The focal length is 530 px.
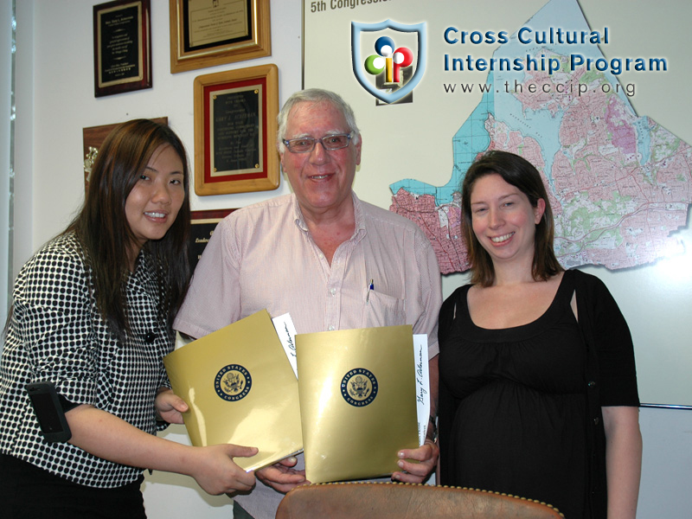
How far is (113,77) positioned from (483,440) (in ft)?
7.85

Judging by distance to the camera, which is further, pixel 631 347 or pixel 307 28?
pixel 307 28

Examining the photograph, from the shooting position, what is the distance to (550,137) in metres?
1.90

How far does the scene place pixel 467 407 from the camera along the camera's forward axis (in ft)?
4.82

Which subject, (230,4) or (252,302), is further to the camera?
(230,4)

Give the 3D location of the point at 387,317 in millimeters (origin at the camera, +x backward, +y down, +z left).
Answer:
(-1560, 172, -121)

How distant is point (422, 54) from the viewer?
207cm

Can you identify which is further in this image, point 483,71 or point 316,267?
point 483,71

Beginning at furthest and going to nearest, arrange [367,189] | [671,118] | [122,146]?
[367,189]
[671,118]
[122,146]

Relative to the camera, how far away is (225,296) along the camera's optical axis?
1.57 meters

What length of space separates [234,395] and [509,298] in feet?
2.71

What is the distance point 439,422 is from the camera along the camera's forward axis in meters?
1.60

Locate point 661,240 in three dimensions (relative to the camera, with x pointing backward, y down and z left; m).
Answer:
(-1.78, -0.06, -1.06)

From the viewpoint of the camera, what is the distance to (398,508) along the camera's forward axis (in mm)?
963

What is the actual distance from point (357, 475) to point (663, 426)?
3.80 feet

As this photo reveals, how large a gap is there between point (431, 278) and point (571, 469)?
0.66 metres

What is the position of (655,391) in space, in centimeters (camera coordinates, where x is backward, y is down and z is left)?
(-179, 45, -105)

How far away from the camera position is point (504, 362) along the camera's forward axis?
1426 mm

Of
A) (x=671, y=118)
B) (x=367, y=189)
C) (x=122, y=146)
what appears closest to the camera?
(x=122, y=146)

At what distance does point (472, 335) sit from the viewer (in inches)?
59.5

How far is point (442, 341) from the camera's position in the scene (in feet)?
5.36

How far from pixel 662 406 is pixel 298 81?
6.07ft

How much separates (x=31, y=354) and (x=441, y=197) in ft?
4.73
